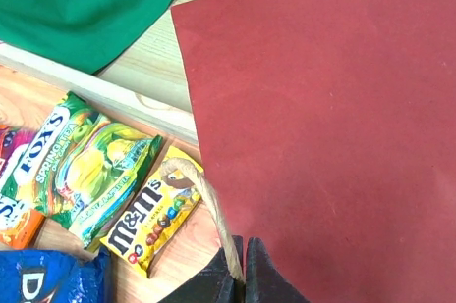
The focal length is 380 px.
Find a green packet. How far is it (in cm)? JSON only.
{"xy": [85, 162], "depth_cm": 38.9}
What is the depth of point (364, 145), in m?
0.187
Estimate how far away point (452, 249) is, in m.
0.167
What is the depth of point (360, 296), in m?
0.165
